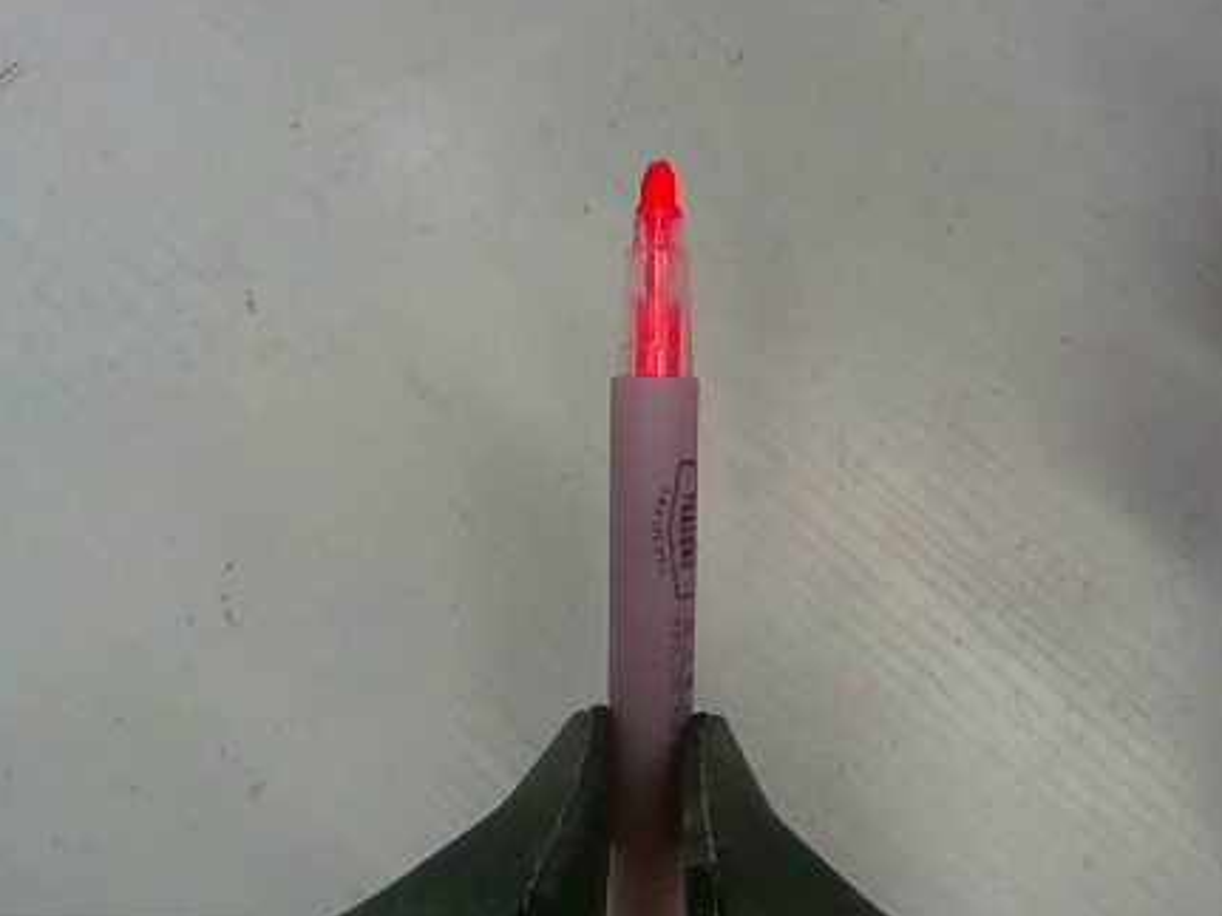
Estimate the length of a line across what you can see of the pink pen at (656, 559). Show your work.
Real size: about 1.1 cm
Edges: (609, 559), (695, 560)
Apparent size = sqrt((695 - 609)^2 + (560 - 559)^2) = 86 px
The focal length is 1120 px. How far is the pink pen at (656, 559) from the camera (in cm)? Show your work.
Depth = focal length * real size / apparent size = 1120 * 1.1 / 86 = 14.3 cm
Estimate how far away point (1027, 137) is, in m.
0.20
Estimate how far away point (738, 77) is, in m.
0.20
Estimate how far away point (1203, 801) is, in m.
0.19
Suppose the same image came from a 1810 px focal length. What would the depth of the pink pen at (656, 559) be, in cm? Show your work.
Depth = focal length * real size / apparent size = 1810 * 1.1 / 86 = 23.2 cm
